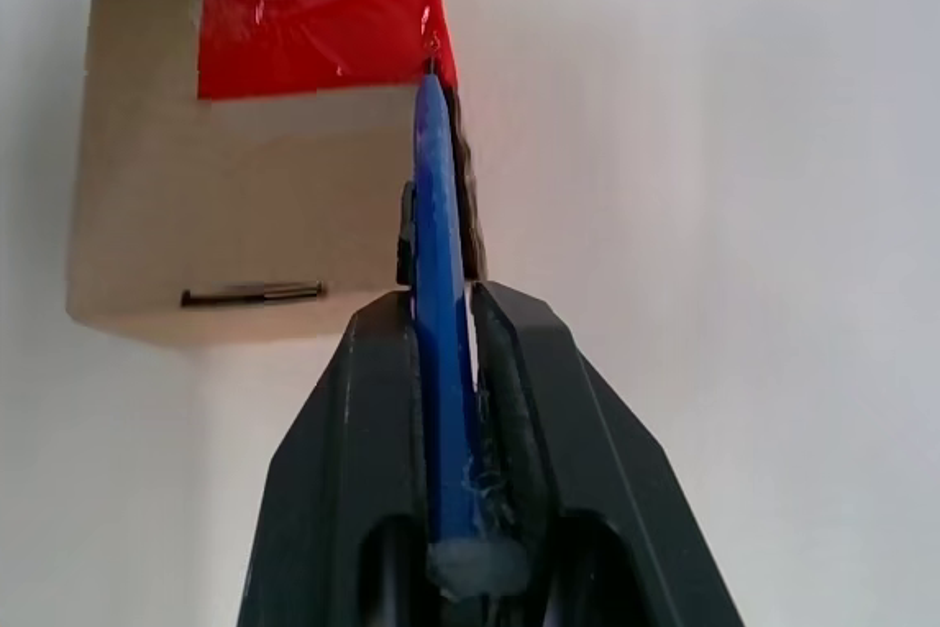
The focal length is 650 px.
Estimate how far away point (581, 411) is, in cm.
6.5
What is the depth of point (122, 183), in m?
0.147
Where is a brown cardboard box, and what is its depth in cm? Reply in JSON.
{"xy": [255, 196], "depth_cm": 14.3}
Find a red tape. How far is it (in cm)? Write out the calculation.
Pixel: (332, 9)
Endpoints: (202, 20), (441, 5)
Apparent size = sqrt((441 - 202)^2 + (20 - 5)^2) = 239 px
Actual size ≈ 5.8 cm
Distance from the camera = focal length * actual size / apparent size = 650 * 5.8 / 239 = 15.8 cm
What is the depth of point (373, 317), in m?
0.080
